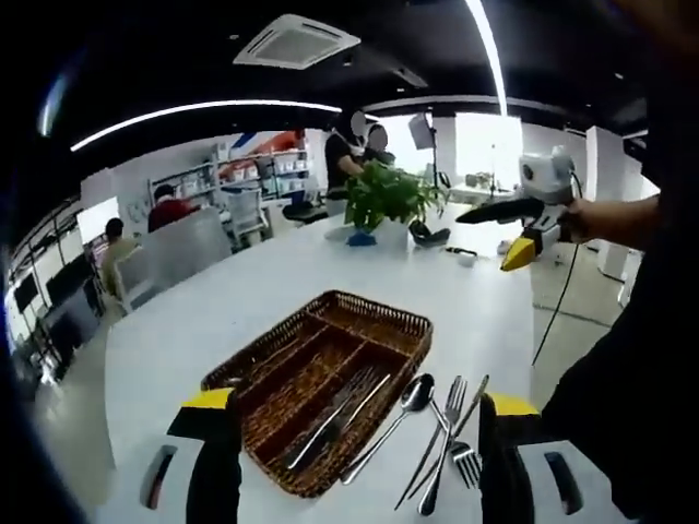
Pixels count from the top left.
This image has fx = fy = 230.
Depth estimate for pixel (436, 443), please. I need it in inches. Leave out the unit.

9.4

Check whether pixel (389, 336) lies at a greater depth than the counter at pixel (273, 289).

No.

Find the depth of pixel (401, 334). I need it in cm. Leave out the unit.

43.3

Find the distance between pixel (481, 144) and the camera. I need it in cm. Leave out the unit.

361.8

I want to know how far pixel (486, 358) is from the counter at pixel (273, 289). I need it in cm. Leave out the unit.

57.0

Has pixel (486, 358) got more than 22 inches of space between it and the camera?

No.

